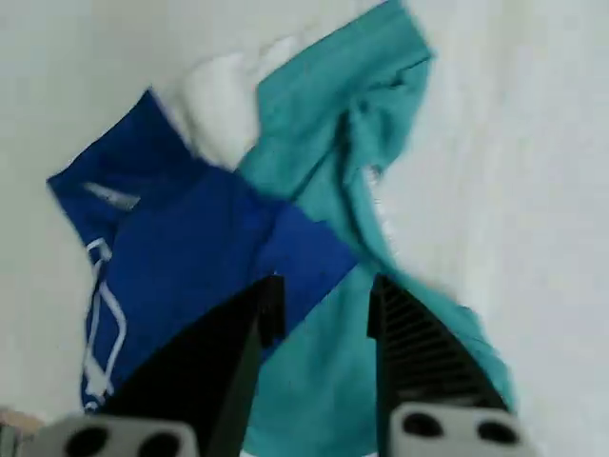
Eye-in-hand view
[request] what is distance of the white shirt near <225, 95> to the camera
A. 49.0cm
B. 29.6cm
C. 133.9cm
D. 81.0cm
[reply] B.
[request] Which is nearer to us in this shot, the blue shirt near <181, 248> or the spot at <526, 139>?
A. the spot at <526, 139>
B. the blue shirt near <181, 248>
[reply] A.
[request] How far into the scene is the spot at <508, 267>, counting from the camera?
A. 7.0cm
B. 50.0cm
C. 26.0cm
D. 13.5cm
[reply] C.
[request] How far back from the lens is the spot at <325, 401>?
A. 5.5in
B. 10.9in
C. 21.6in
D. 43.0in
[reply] B.
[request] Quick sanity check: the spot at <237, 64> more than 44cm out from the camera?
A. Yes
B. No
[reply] B.
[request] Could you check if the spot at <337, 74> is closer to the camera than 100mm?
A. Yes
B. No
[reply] B.
